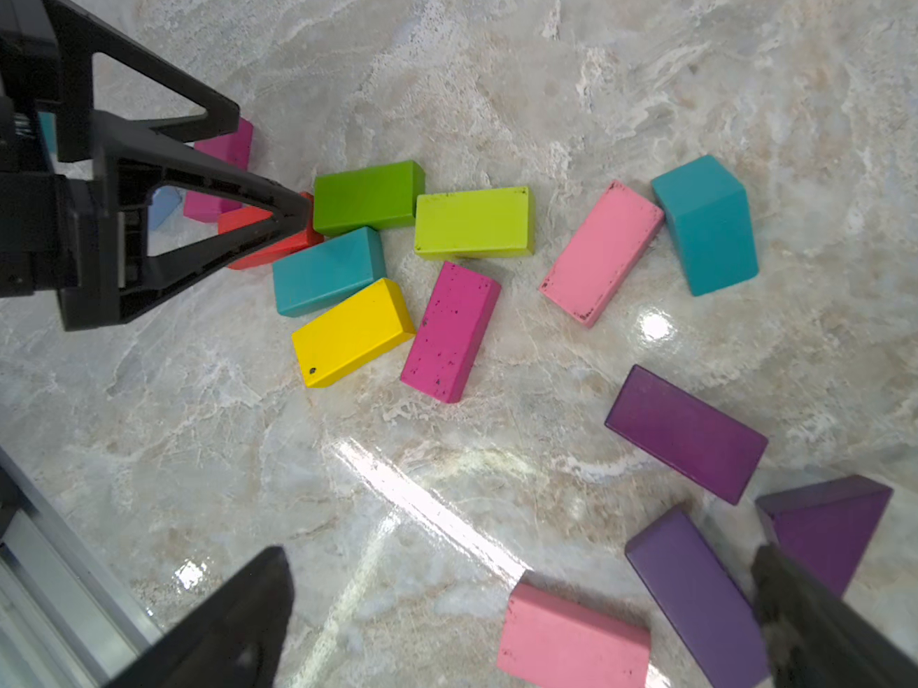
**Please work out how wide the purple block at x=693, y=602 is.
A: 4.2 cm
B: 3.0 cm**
B: 3.0 cm

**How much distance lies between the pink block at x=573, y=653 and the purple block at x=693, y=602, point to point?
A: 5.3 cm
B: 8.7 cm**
A: 5.3 cm

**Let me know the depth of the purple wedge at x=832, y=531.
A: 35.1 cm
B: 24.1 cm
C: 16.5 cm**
C: 16.5 cm

